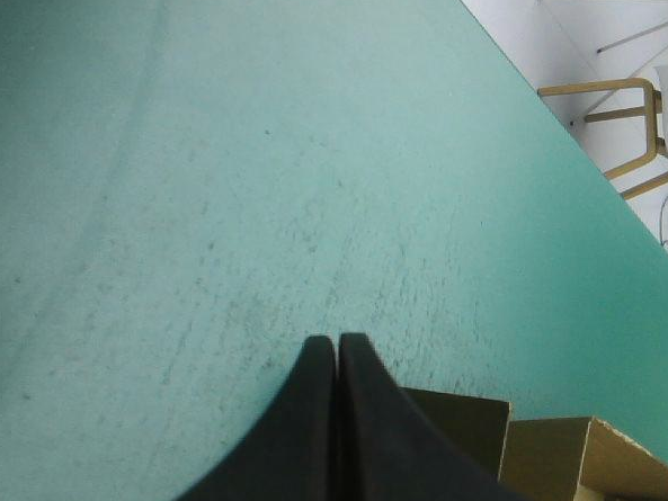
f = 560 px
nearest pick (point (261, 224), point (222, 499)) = Point (222, 499).
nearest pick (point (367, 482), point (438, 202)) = Point (367, 482).
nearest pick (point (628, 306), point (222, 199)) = Point (222, 199).
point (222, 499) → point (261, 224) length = 28 cm.
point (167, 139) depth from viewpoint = 31 cm.
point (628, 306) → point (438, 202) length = 37 cm.
